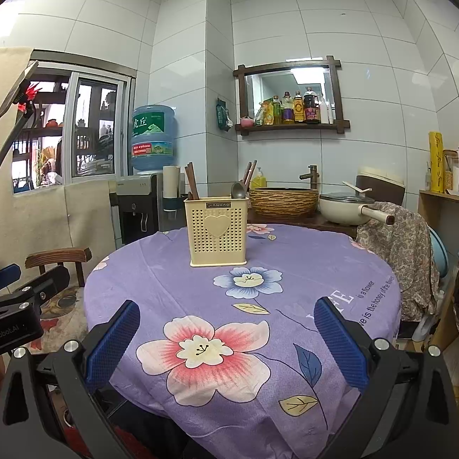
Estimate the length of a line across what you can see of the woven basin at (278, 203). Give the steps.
True size ≈ 14.7 cm
Edge pixels: (283, 218), (284, 188)
Size in pixels = √((284 - 283)² + (218 - 188)²) = 30 px
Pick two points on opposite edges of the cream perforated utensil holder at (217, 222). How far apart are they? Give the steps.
True size ≈ 13.1 cm
Edge pixels: (188, 232), (246, 230)
Size in pixels = √((246 - 188)² + (232 - 230)²) = 58 px
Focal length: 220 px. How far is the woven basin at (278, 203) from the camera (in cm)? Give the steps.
Distance from the camera = focal length × true size / size in pixels = 220 × 14.7 / 30 = 107.8 cm
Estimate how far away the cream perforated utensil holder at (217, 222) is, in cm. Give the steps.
Distance from the camera = focal length × true size / size in pixels = 220 × 13.1 / 58 = 49.7 cm
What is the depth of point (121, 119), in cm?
114.4
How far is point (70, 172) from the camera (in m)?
0.912
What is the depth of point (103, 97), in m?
1.046
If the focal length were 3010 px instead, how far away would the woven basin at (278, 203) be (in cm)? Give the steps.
Distance from the camera = focal length × true size / size in pixels = 3010 × 14.7 / 30 = 1474.9 cm
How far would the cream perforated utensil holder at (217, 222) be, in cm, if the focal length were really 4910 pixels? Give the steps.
Distance from the camera = focal length × true size / size in pixels = 4910 × 13.1 / 58 = 1109.0 cm
